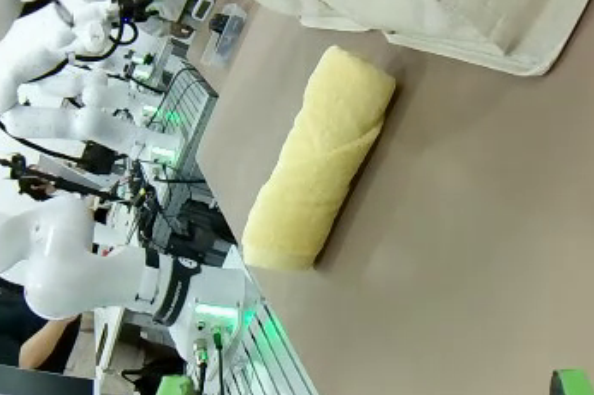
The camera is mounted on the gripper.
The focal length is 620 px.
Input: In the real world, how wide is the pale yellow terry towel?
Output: 72 millimeters
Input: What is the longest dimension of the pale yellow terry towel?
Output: 209 millimeters
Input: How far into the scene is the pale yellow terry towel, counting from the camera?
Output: 553 millimeters
